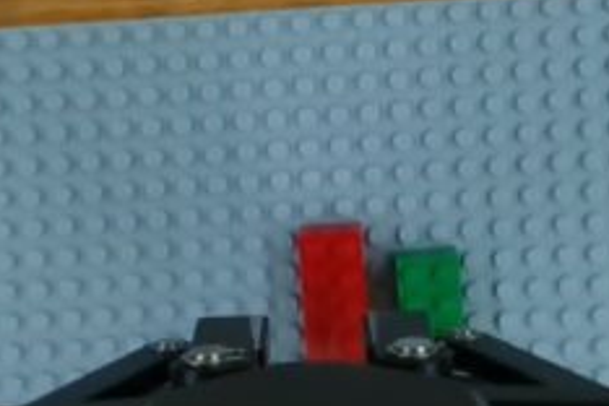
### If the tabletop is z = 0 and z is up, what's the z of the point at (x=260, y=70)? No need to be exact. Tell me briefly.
It's 0 centimetres up.

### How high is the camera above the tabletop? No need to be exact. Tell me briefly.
It's 30 centimetres up.

